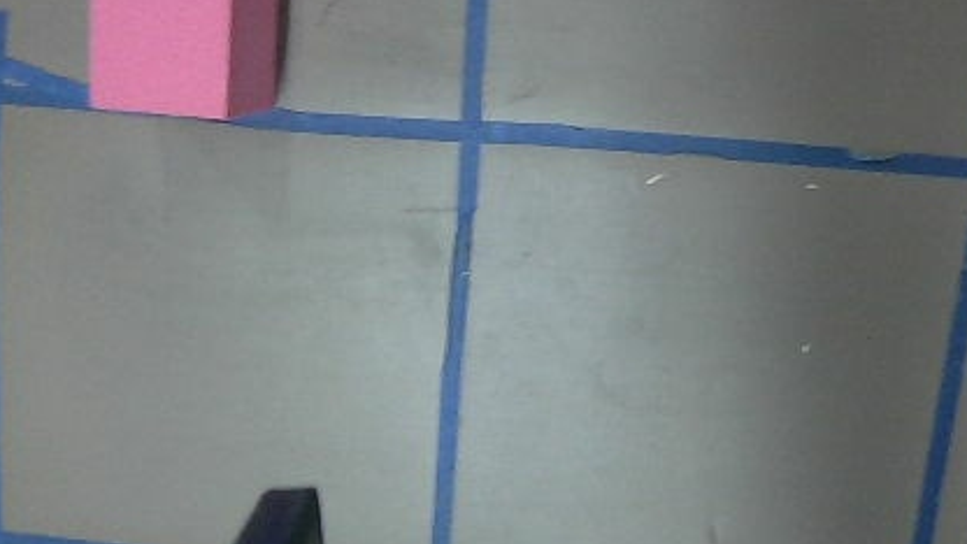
Prompt: Along the gripper's forward direction, how far do the fingertips have left to the pinkish-red at pixel column 187, row 43? (in cm) Reply in plain English.
Response: The pinkish-red at pixel column 187, row 43: 30.5cm.

